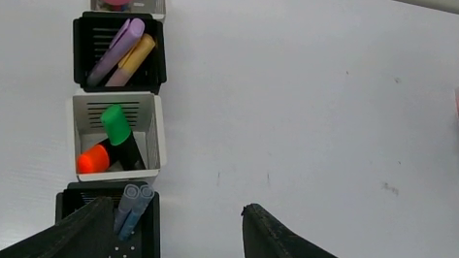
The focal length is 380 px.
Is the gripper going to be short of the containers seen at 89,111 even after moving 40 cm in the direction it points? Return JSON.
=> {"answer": false}
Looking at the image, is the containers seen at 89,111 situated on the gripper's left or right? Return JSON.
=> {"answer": "left"}
